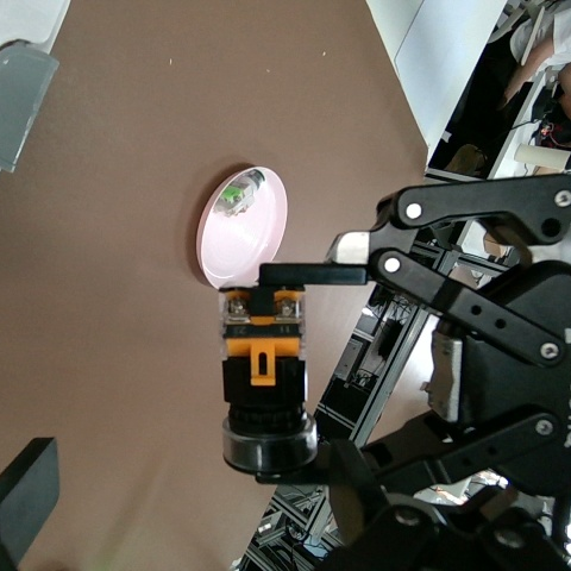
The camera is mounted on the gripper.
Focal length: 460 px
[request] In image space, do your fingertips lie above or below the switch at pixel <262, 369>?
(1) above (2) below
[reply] (2) below
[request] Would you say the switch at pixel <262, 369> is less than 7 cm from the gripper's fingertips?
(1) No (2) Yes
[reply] (2) Yes
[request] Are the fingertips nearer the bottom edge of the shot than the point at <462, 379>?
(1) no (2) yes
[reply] (2) yes
